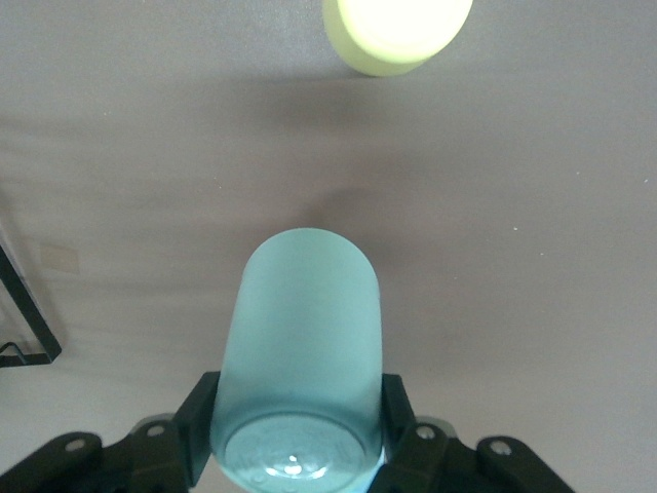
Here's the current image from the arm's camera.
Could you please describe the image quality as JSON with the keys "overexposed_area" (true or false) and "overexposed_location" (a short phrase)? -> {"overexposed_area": true, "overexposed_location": "top edge, right of centre"}
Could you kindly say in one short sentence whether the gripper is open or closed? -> The gripper's jaws are apart, with an object between them, so it isn't fully closed.
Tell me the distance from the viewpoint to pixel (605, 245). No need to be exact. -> Around 30 centimeters
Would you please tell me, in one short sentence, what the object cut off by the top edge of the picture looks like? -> It is a rounded, pale yellow-green object that looks very bright, though I can't be sure exactly what it is.
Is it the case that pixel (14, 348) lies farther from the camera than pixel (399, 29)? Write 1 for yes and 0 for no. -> 1
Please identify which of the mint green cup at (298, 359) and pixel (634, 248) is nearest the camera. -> The mint green cup at (298, 359)
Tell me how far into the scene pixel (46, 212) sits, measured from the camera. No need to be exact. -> Around 29 centimeters
